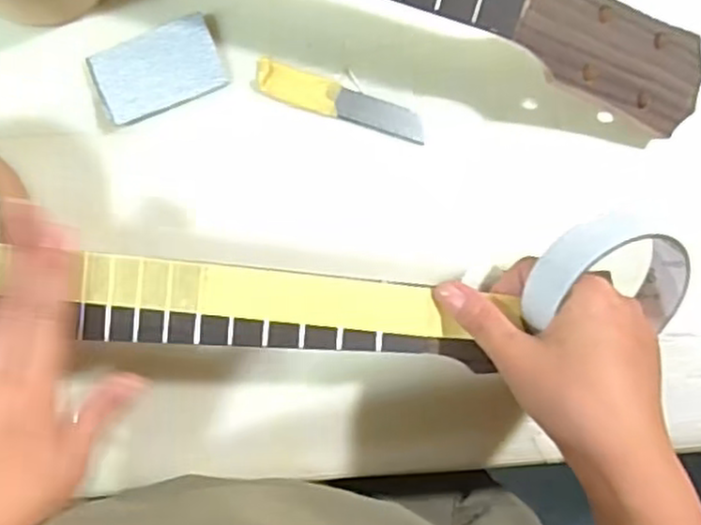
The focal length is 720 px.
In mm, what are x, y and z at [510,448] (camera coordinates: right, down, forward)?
(93, 109, 431)

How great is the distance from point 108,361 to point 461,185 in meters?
0.224

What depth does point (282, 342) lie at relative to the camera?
1.164ft

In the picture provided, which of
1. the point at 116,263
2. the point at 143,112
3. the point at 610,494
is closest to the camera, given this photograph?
the point at 610,494

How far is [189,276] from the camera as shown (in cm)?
34.6

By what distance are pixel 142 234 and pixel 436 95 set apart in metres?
0.187

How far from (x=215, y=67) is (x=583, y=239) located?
217 millimetres

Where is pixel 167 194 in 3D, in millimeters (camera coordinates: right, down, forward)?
(-103, -38, 404)

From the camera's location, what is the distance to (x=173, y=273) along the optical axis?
13.56 inches

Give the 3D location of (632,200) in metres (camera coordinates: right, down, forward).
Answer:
(0.165, -0.037, 0.432)

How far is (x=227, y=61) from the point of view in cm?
40.8

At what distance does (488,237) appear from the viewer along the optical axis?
0.427 metres

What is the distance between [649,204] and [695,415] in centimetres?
13.0

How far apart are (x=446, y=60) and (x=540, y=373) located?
0.190 meters

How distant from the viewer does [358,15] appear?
409mm

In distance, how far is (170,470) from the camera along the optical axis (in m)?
0.410

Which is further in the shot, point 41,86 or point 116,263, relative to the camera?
point 41,86

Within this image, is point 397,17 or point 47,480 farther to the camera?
point 397,17

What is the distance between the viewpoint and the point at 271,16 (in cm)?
40.6

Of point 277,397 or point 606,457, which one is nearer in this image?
point 606,457

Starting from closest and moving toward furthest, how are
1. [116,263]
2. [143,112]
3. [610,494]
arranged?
[610,494] < [116,263] < [143,112]

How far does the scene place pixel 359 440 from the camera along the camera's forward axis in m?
0.419

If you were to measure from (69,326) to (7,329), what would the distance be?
27 mm
